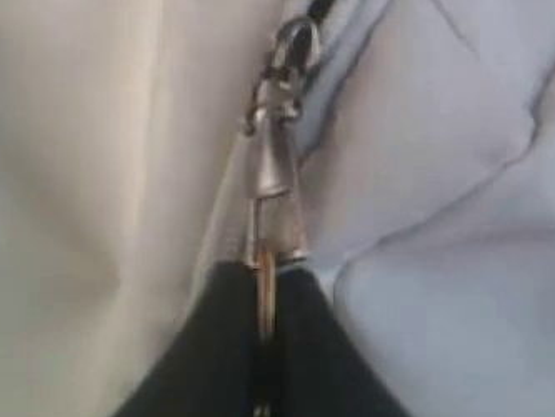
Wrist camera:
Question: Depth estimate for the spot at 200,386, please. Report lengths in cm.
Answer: Its depth is about 8.6 centimetres.

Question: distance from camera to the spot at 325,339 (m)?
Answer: Close to 0.097 metres.

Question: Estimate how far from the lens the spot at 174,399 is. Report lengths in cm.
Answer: Approximately 8.4 centimetres.

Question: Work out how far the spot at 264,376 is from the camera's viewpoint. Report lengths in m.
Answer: Somewhere near 0.104 metres.

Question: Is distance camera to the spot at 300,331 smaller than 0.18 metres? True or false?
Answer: True

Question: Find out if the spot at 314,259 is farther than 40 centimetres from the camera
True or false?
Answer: False

